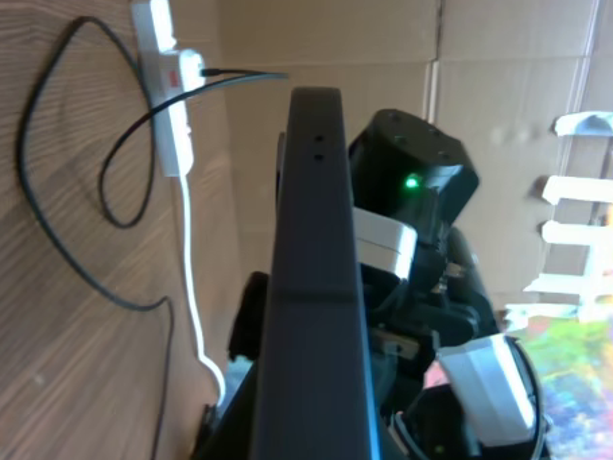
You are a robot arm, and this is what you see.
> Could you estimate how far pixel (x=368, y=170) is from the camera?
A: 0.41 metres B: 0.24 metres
B
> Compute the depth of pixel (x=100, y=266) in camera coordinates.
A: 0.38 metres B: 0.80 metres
A
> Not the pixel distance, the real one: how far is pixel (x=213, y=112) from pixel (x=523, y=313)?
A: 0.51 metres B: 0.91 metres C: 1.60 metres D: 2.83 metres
B
